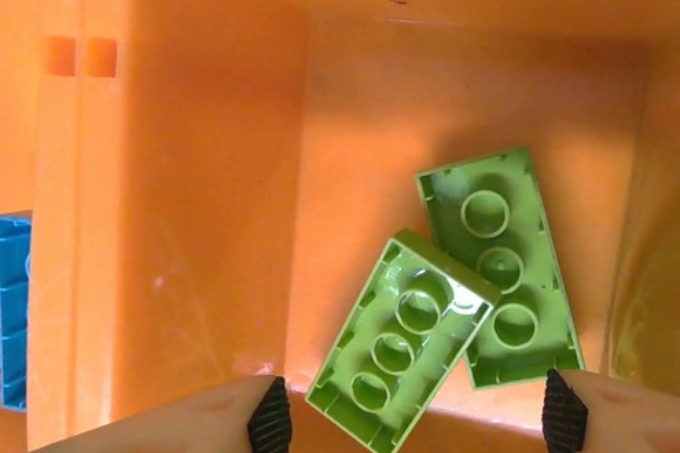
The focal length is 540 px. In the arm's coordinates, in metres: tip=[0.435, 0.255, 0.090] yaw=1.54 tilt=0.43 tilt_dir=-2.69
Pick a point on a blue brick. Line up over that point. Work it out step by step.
Blue brick: pixel (13, 308)
Where the gripper would land: (453, 316)
Error right in the image ≈ -0.138 m
Error up in the image ≈ -0.002 m
Image right, in the arm's axes = (cos(yaw), sin(yaw)) = (cos(1.54), sin(1.54)) = (0.031, 1.000)
Image up, in the arm's axes = (-sin(yaw), cos(yaw)) = (-1.000, 0.031)
Move = error right · image right + error up · image up = -0.138 · (0.031, 1.000) + (-0.002) · (-1.000, 0.031) = (-0.002, -0.138) m
Target = tip + move = (0.435, 0.255) + (-0.002, -0.138) = (0.433, 0.117) m
Distance to move = √((-0.002)² + (-0.138)²) = 0.138 m
Lined up before moving (within 0.02 m)? 0.138 ≥ 0.02, so no
